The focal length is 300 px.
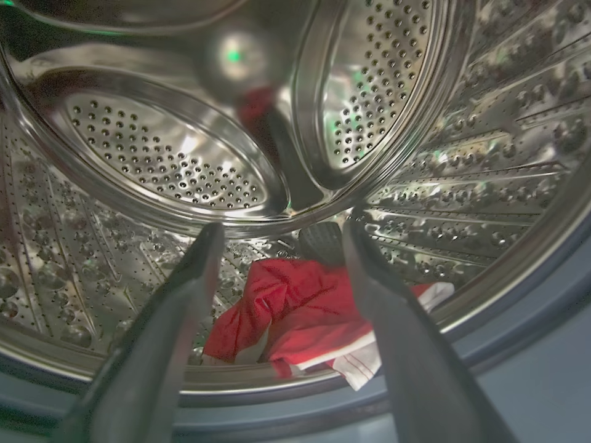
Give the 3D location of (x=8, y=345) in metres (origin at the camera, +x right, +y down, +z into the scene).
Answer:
(-0.139, 0.061, 0.138)

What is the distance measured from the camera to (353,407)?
0.676ft

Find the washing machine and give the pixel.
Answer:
(512,154)

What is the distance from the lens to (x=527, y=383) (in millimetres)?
164

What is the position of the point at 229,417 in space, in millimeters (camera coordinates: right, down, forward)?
(-44, 130, 200)

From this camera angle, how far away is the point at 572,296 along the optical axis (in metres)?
0.160

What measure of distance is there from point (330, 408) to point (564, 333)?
0.146m

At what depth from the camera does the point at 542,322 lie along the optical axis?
169 mm

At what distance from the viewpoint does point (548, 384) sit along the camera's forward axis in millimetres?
157

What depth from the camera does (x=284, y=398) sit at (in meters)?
0.215

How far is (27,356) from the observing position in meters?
0.144

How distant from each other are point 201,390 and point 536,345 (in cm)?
20.9

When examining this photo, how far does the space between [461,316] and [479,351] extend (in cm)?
2.6

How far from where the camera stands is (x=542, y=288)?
0.577ft
